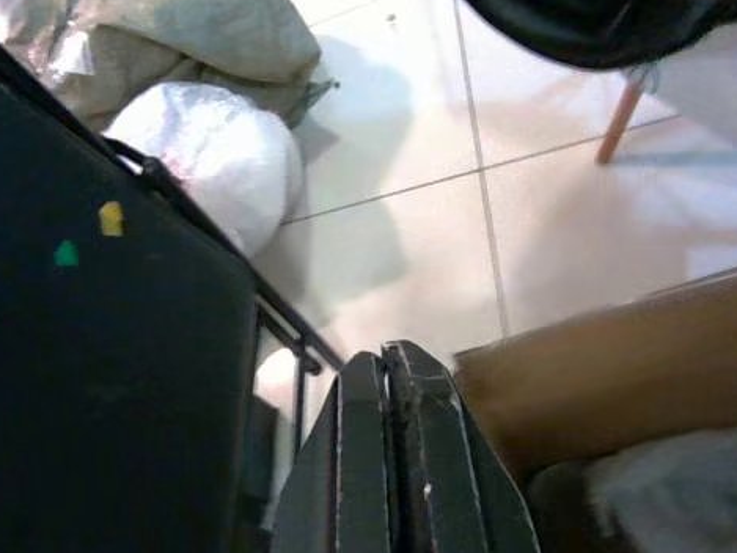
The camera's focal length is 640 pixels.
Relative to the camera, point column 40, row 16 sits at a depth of 121.4 cm.
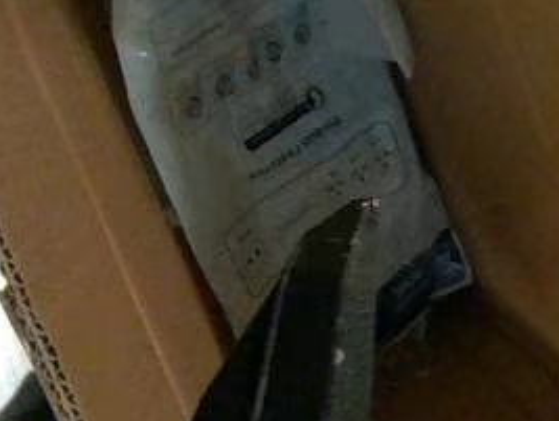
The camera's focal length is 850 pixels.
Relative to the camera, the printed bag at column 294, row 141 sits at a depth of 53.5 cm.
